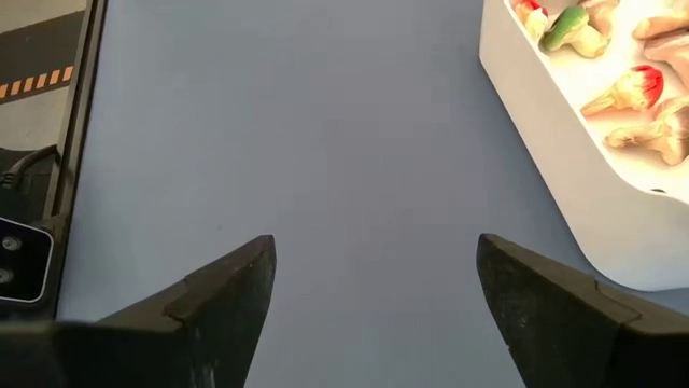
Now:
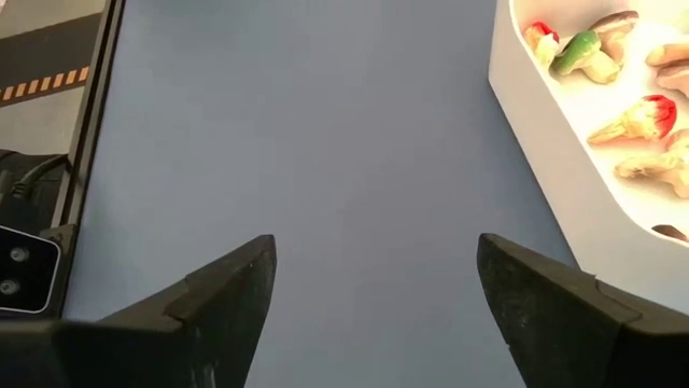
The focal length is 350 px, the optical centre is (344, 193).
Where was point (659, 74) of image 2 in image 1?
[645, 47]
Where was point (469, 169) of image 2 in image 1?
[463, 146]
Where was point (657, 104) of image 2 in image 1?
[644, 73]
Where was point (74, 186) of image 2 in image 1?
[64, 179]
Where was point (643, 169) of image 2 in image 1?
[632, 138]
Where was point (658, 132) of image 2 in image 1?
[646, 101]
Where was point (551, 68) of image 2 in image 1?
[541, 43]
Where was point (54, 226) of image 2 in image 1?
[46, 217]
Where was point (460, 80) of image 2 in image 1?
[451, 59]
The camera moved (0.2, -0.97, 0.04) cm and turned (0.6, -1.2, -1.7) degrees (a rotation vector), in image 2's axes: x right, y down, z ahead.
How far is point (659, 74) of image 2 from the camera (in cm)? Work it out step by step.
Same point in image 1: (645, 47)
Lens distortion: small
With the camera's turn undone = (645, 47) rotated by (-0.6, 1.2, 1.7) degrees = (661, 58)
Disparity in y = 58 - 74 = -16 px
Pixels from centre = 58 - 193 = -135 px
Depth = (focal length * move down - pixels from centre * move ahead) / disparity = (350 * (-0.97) - (-135) * 0.04) / (-16) = (-339.5 - (-5.4)) / (-16) = -334.1 / (-16) = 20.9 cm
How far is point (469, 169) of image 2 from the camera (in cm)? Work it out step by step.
Same point in image 1: (463, 146)
Lens distortion: small
With the camera's turn undone = (463, 146) rotated by (-0.6, 1.2, 1.7) degrees = (472, 153)
Disparity in y = 153 - 169 = -16 px
Pixels from centre = 153 - 193 = -40 px
Depth = (focal length * move down - pixels from centre * move ahead) / disparity = (350 * (-0.97) - (-40) * 0.04) / (-16) = (-339.5 - (-1.6)) / (-16) = -337.9 / (-16) = 21.1 cm
